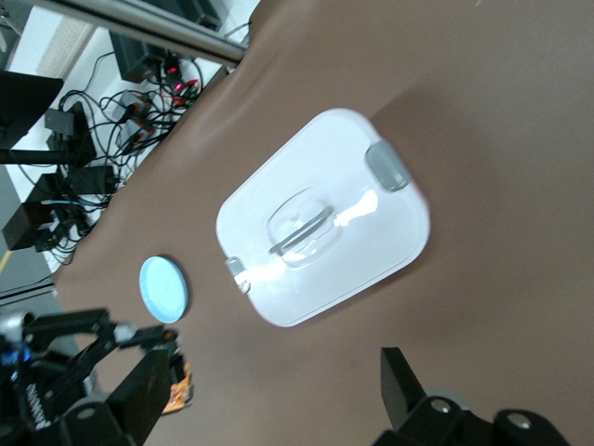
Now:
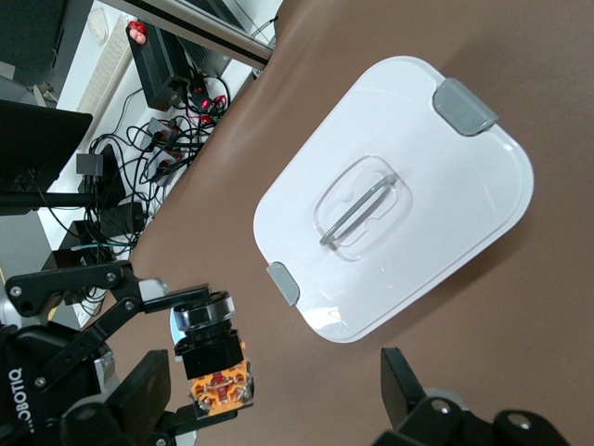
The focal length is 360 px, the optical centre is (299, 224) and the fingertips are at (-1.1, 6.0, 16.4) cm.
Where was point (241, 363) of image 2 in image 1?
[185, 379]
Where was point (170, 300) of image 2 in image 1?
[137, 341]
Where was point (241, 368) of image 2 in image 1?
[185, 382]
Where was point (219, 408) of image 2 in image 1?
[169, 407]
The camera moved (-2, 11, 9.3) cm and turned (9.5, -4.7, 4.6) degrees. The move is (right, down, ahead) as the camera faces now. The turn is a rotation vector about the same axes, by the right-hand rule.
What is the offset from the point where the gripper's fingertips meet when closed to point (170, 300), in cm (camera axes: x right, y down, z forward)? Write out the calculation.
In image 1: (137, 341)
Lens distortion: small
Without the rotation = (137, 341) rotated by (-9.5, 4.7, -4.6) degrees = (174, 419)
Disparity in y = 419 - 300 = 119 px
Pixels from centre = 419 - 224 = 195 px
Depth = (focal length · move down - pixels from centre · move ahead) / disparity = (360 · 11 - 195 · 9.3) / 119 = (3960 - 1813.5) / 119 = 2146.5 / 119 = 18.0 cm
Right of the camera = (x - centre x) · depth / focal length = (170 - 299) · 18.0 / 360 = -6.5 cm
Down from the camera = (y - centre y) · depth / focal length = (300 - 224) · 18.0 / 360 = 3.8 cm
Offset = (right, down, depth) - fingertips = (-6.5, 3.8, 18.0) - (-1.1, 6.0, 16.4) = (-5.4, -2.2, 1.6) cm
Between the fingers? no
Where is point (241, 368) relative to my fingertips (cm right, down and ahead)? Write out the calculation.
In image 1: (185, 382)
Lens distortion: small
Without the rotation = (185, 382) rotated by (-9.5, 4.7, -4.6) degrees = (224, 463)
Disparity in y = 463 - 368 = 95 px
Pixels from centre = 463 - 224 = 239 px
Depth = (focal length · move down - pixels from centre · move ahead) / disparity = (360 · 11 - 239 · 9.3) / 95 = (3960 - 2222.7) / 95 = 1737.3 / 95 = 18.3 cm
Right of the camera = (x - centre x) · depth / focal length = (241 - 299) · 18.3 / 360 = -2.9 cm
Down from the camera = (y - centre y) · depth / focal length = (368 - 224) · 18.3 / 360 = 7.3 cm
Offset = (right, down, depth) - fingertips = (-2.9, 7.3, 18.3) - (-1.1, 6.0, 16.4) = (-1.8, 1.3, 1.9) cm
Between the fingers? no
